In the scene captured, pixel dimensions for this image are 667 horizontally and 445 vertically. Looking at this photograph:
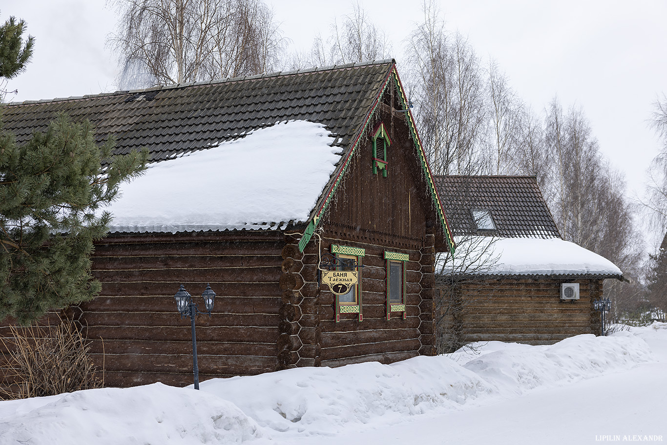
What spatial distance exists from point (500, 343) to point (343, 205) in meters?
10.7

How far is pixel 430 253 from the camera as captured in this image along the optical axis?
14703mm

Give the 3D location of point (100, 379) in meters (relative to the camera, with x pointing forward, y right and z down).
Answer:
(11.20, -4.02, 2.71)

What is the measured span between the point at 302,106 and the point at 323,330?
14.4 feet

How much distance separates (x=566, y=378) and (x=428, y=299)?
11.1 feet

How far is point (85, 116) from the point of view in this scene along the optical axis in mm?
14828

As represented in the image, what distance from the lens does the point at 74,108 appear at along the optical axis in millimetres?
15211

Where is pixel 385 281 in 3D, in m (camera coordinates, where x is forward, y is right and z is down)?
(13.05, 1.04, 1.18)

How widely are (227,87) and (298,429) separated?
846 cm

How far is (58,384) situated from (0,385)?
297cm

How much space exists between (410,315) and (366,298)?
2106 millimetres

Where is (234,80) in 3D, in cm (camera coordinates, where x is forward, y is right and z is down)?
(1423, -217, -311)

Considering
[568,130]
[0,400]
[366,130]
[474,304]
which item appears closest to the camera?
[0,400]

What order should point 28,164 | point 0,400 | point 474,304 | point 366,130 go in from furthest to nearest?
point 474,304 → point 366,130 → point 0,400 → point 28,164

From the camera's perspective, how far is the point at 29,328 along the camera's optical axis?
449 inches

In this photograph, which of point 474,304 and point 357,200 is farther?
point 474,304

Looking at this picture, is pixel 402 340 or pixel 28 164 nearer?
pixel 28 164

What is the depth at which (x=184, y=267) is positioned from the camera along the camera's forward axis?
11000 millimetres

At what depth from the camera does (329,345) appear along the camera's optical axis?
1112cm

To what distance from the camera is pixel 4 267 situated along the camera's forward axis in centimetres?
668

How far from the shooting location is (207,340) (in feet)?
35.4

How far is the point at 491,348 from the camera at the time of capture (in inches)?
765

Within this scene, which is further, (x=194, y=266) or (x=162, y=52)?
(x=162, y=52)
